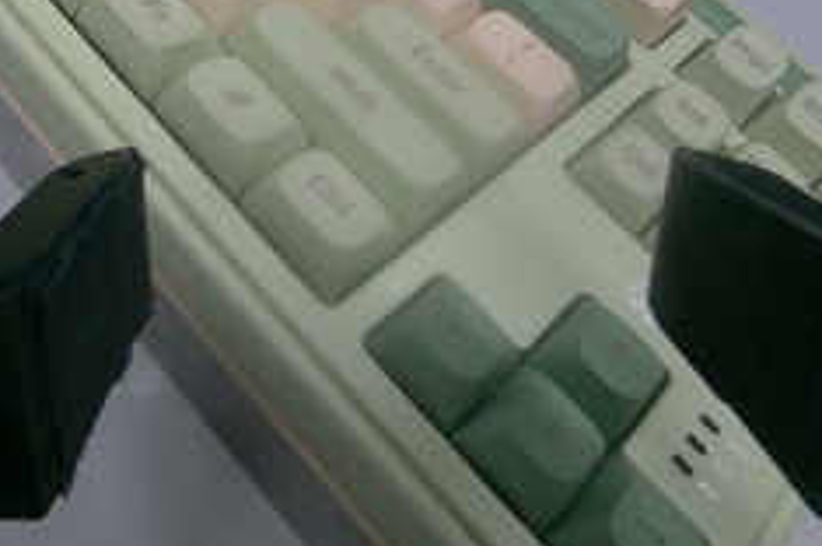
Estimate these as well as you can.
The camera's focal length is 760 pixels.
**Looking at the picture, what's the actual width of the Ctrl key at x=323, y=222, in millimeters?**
22 millimetres

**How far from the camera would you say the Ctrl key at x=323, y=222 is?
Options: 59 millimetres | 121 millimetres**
121 millimetres

